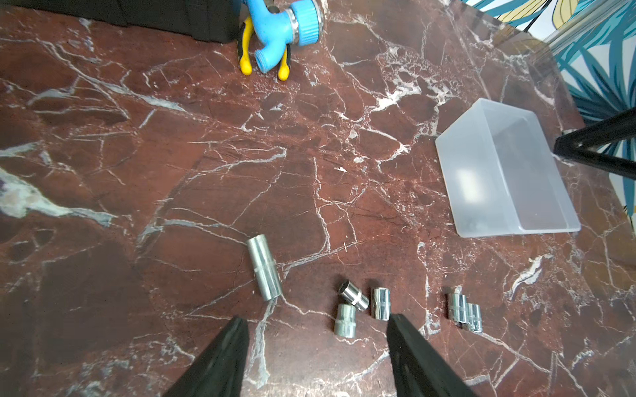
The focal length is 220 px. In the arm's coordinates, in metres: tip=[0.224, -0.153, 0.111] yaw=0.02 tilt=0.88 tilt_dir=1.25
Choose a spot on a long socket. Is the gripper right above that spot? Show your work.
Long socket: pixel (263, 271)
Going straight down, the gripper lands at: (271, 304)
Error right in the image ≈ -0.010 m
Error up in the image ≈ 0.024 m
Image right, in the arm's axes = (cos(yaw), sin(yaw)) = (cos(0.02), sin(0.02)) = (1.000, 0.020)
Image up, in the arm's axes = (-sin(yaw), cos(yaw)) = (-0.020, 1.000)
Move = error right * image right + error up * image up = -0.010 * (1.000, 0.020) + 0.024 * (-0.020, 1.000) = (-0.010, 0.024) m
Goal = tip + move = (0.224, -0.153) + (-0.010, 0.024) = (0.214, -0.129) m
Distance to move = sqrt((-0.010)^2 + 0.024^2) = 0.026 m
Lined up (within 0.02 m)? 0.026 >= 0.02, so no
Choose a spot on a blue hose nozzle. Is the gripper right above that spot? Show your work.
Blue hose nozzle: pixel (282, 28)
Going straight down, the gripper lands at: (271, 304)
Error right in the image ≈ -0.012 m (measured parallel to the ground, though from here the point appears right of the landing spot)
Error up in the image ≈ 0.246 m
Image right, in the arm's axes = (cos(yaw), sin(yaw)) = (cos(0.02), sin(0.02)) = (1.000, 0.020)
Image up, in the arm's axes = (-sin(yaw), cos(yaw)) = (-0.020, 1.000)
Move = error right * image right + error up * image up = -0.012 * (1.000, 0.020) + 0.246 * (-0.020, 1.000) = (-0.017, 0.246) m
Goal = tip + move = (0.224, -0.153) + (-0.017, 0.246) = (0.207, 0.093) m
Distance to move = sqrt((-0.017)^2 + 0.246^2) = 0.247 m
Lined up (within 0.02 m)? 0.247 >= 0.02, so no
